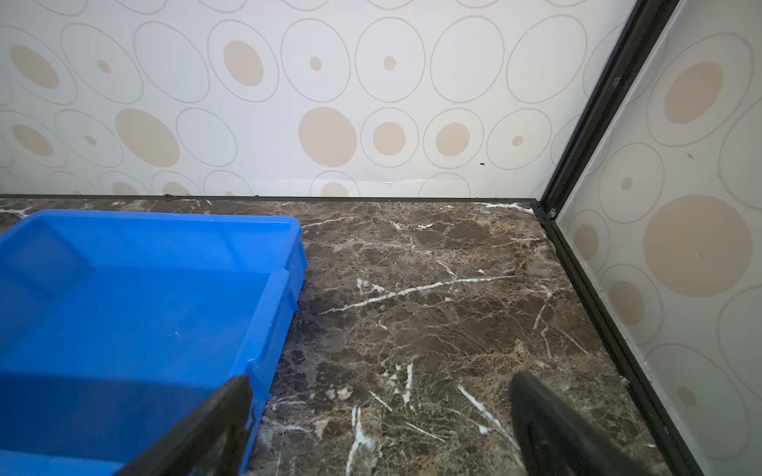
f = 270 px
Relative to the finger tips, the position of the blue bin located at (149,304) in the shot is higher.
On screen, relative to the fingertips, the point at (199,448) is lower.
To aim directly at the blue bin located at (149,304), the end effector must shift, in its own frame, down.
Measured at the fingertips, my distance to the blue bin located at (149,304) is 41 centimetres.
